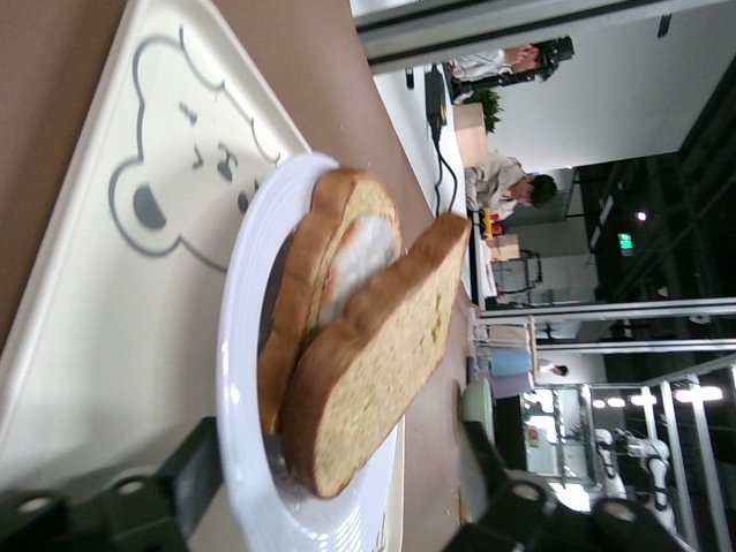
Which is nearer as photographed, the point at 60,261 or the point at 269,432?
the point at 60,261

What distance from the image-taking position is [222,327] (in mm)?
145

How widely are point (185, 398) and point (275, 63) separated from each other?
0.203 meters

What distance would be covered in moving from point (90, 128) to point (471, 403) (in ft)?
2.983

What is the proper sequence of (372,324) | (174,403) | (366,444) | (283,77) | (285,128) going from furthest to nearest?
(283,77) > (285,128) > (366,444) > (372,324) > (174,403)

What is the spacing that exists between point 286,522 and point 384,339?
83 millimetres

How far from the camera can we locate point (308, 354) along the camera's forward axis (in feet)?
0.604

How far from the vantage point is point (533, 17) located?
354 millimetres

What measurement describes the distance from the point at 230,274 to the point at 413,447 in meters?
0.443

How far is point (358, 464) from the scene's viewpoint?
23.0cm

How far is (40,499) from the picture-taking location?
0.346 feet

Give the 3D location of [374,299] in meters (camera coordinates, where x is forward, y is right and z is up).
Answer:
(0.207, 0.003, -0.011)

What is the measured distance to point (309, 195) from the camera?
220mm

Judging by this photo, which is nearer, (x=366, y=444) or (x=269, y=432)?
(x=269, y=432)

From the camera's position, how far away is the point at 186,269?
0.591 feet

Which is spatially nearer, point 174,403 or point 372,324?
point 174,403

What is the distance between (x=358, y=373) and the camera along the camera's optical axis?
0.191 meters

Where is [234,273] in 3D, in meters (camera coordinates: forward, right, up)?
(0.153, -0.046, 0.001)

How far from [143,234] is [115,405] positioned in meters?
0.059

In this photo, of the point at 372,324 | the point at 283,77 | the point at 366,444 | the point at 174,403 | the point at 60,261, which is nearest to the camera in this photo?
the point at 60,261

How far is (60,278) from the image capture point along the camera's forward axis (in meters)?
0.129

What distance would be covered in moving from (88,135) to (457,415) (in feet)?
2.864

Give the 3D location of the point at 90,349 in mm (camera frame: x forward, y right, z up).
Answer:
(136, -85, -23)
